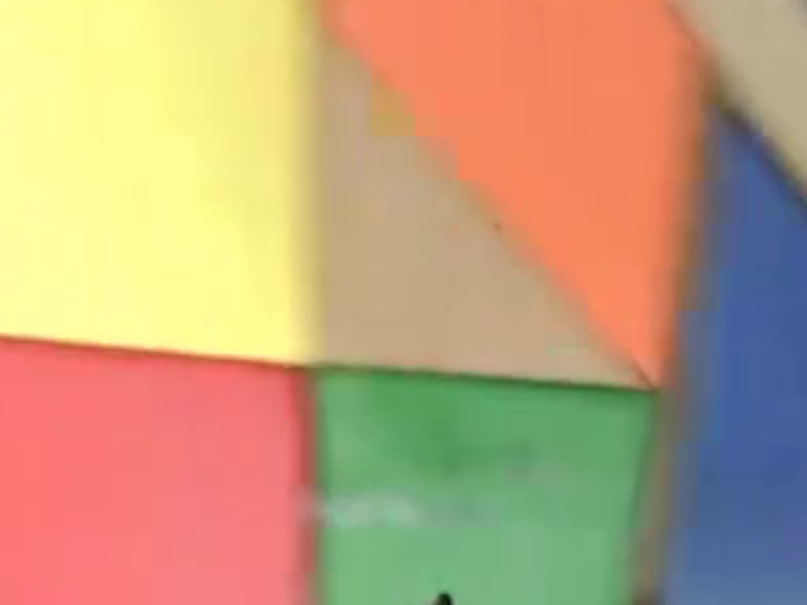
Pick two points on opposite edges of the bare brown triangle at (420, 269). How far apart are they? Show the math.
Physical size ≈ 2.2 cm
Opposite edges: (324, 355), (483, 214)
Size in the image = sqrt((483 - 324)^2 + (355 - 214)^2) = 213 px
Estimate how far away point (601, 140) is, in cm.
11.1
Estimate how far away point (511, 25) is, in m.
0.11
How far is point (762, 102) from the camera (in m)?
0.11
